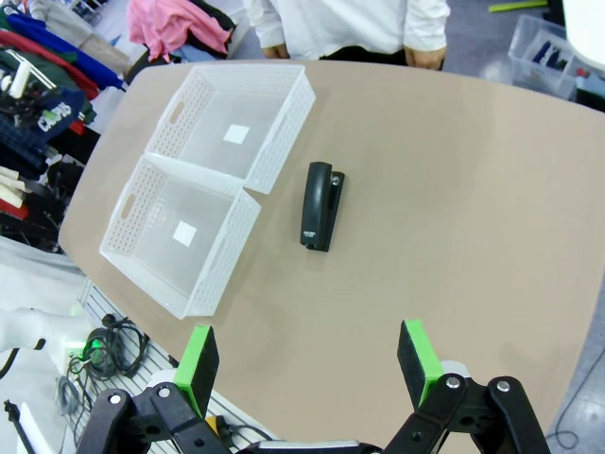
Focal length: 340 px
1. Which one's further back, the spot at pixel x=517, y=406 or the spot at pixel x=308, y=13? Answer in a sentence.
My answer is the spot at pixel x=308, y=13.
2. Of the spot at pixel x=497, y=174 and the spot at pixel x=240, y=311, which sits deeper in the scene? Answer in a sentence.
It's the spot at pixel x=240, y=311.
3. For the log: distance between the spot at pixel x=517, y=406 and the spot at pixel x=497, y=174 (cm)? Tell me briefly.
Just about 39.7 cm.
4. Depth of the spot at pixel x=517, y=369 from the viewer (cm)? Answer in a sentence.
The depth is 32.4 cm.
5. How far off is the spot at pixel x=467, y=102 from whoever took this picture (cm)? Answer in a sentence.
The depth is 44.4 cm.
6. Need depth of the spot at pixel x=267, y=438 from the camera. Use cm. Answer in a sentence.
The depth is 55.6 cm.
